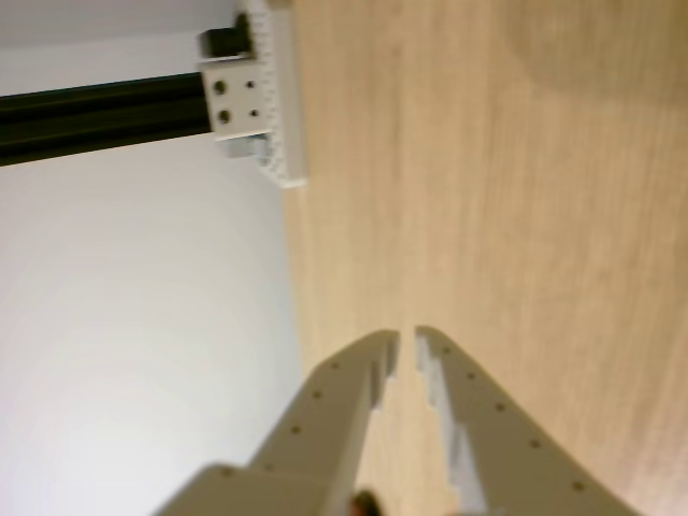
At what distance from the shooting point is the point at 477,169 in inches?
8.07

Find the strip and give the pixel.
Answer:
(274, 97)

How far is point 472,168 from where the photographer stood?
20.9cm

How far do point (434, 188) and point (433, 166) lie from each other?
0.011 m

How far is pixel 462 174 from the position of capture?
215 mm

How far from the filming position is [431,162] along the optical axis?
0.235 metres

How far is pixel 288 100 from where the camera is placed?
0.364 meters

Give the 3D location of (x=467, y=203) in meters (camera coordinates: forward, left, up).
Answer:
(0.218, -0.061, 0.018)

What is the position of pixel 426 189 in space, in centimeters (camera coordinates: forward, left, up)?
(24.6, -4.7, 2.8)

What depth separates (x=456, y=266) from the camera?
237mm

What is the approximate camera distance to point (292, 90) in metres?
0.363

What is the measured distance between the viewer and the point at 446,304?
0.253 metres
